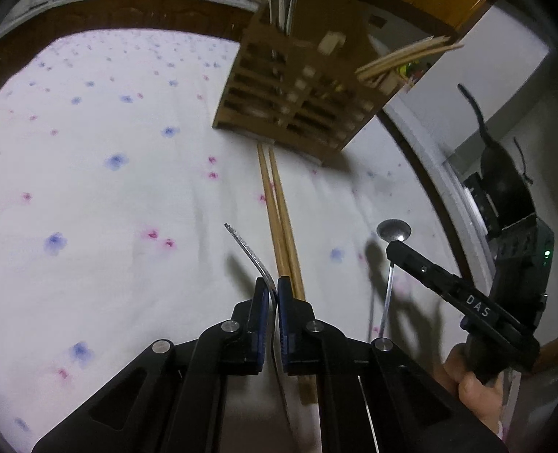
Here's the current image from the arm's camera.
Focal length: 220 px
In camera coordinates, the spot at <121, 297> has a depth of 4.0 inches.
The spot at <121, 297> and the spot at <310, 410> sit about 5.8 inches from each other.
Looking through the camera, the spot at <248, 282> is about 5.8 inches away.
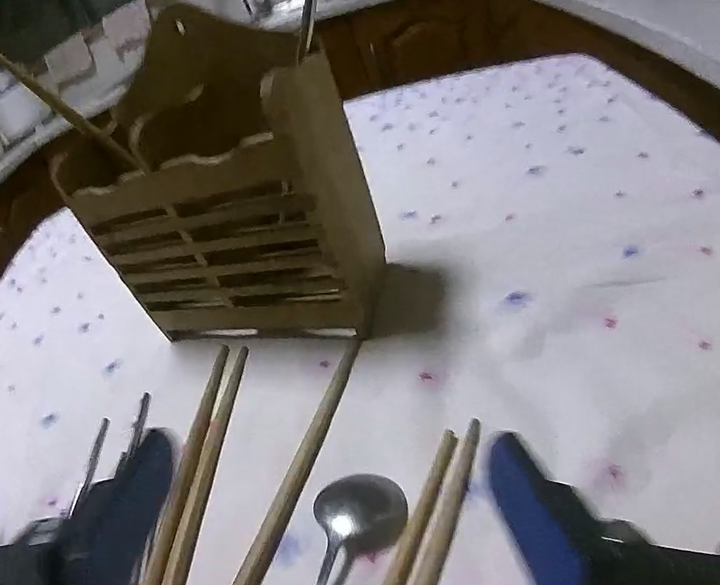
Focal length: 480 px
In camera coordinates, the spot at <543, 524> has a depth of 3.5 inches.
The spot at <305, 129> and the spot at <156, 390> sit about 6.8 inches from each other.
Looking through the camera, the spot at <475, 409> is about 7.6 inches away.
